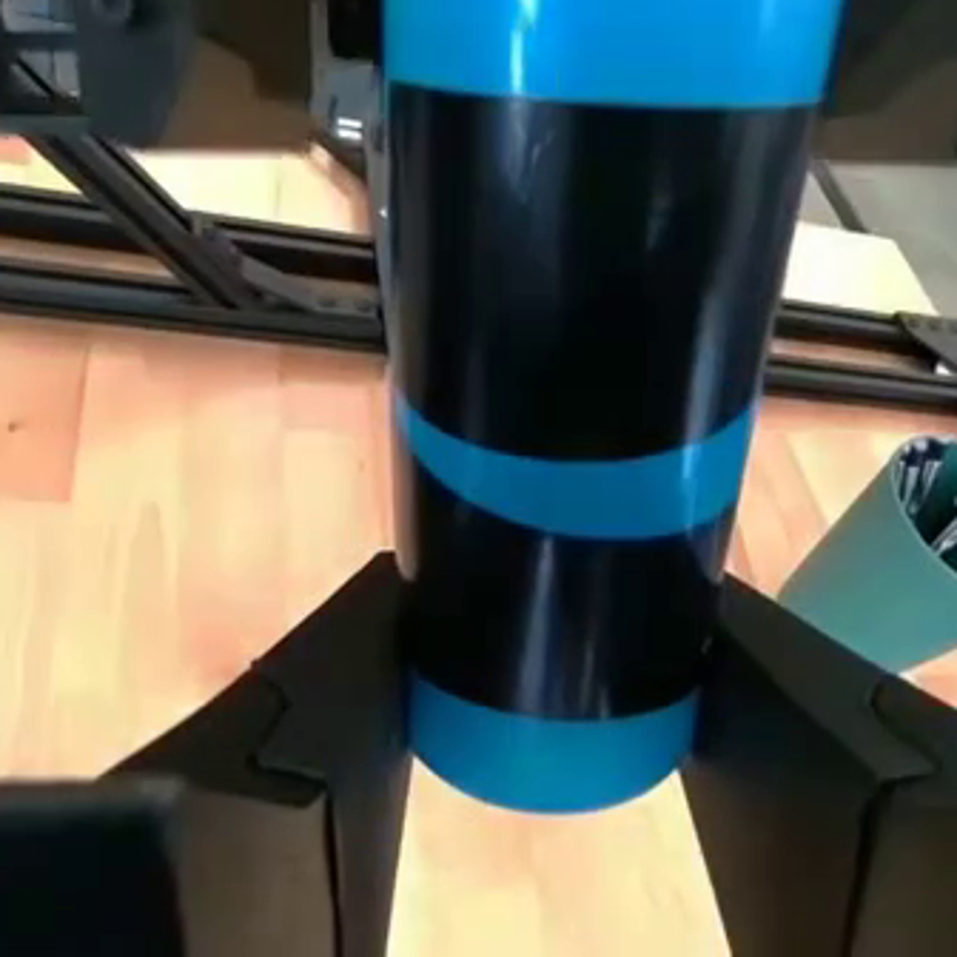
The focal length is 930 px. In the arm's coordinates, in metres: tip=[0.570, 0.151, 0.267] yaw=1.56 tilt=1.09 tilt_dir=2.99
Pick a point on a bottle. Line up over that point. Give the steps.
Bottle: pixel (593, 331)
Spot straight below the gripper: (548, 595)
Gap right in the image: about -0.013 m (as if seen from straight overhead; perspective puts the point's pixel right of the landing spot)
Gap up in the image: about -0.006 m (as if seen from straight overhead; perspective puts the point's pixel above the landing spot)
Image right, in the arm's axes = (cos(yaw), sin(yaw)) = (cos(1.56), sin(1.56)) = (0.011, 1.000)
Image up, in the arm's axes = (-sin(yaw), cos(yaw)) = (-1.000, 0.011)
Move = gap right * image right + gap up * image up = -0.013 * (0.011, 1.000) + (-0.006) * (-1.000, 0.011) = (0.006, -0.013) m
Goal = tip + move = (0.570, 0.151) + (0.006, -0.013) = (0.576, 0.138) m
Length of the move = sqrt(0.006^2 + (-0.013)^2) = 0.014 m
Already lined up (within 0.02 m)? 0.014 < 0.02, so yes
